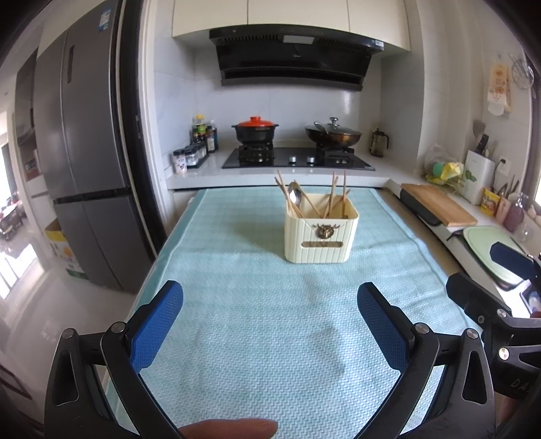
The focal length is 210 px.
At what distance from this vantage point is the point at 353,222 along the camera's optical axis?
0.425 m

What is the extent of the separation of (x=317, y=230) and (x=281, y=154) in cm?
80.8

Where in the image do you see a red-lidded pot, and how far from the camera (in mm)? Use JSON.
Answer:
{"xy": [255, 130], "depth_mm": 969}

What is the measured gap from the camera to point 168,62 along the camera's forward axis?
27.22 inches

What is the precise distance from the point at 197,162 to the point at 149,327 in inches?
40.44

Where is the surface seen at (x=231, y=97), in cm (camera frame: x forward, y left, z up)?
(115.6, 24.4, 81.9)

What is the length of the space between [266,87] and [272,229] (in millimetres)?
1028

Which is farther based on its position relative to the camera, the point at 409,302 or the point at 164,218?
the point at 164,218

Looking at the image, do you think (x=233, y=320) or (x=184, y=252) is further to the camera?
(x=184, y=252)

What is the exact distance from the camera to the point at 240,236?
1.926ft

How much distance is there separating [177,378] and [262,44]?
1353mm

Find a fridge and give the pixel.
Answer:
(81, 169)

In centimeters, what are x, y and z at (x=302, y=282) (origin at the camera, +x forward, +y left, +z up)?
(44.2, -7.3, -12.8)

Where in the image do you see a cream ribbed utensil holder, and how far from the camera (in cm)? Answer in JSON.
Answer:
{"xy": [320, 234], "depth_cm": 44.1}

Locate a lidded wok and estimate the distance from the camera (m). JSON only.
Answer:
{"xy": [333, 133], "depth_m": 0.917}

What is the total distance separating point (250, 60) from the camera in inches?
35.57

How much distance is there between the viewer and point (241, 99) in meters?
1.168

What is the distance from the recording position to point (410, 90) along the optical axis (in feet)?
2.564

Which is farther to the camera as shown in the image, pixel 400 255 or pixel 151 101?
pixel 151 101

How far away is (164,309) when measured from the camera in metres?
0.086

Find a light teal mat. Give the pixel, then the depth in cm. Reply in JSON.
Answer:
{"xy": [257, 324], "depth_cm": 35.4}

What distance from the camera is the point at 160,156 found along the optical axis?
778mm

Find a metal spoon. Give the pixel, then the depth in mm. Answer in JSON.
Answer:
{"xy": [295, 195], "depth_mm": 515}
